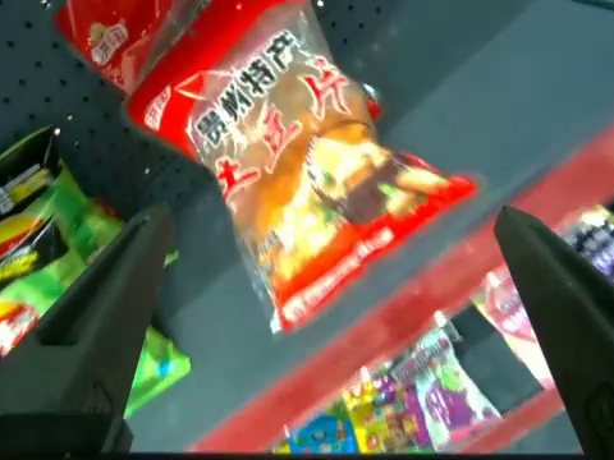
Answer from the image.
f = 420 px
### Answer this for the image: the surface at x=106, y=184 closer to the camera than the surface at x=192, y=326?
nope

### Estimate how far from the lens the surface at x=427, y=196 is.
about 29.7 centimeters

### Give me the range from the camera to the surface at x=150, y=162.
about 49.7 centimeters

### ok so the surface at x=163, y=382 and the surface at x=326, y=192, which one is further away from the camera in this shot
the surface at x=163, y=382

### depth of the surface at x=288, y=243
about 31.8 centimeters

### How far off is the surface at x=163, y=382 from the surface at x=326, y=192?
about 23.7 centimeters

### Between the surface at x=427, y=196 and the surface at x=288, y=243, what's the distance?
about 10.7 centimeters

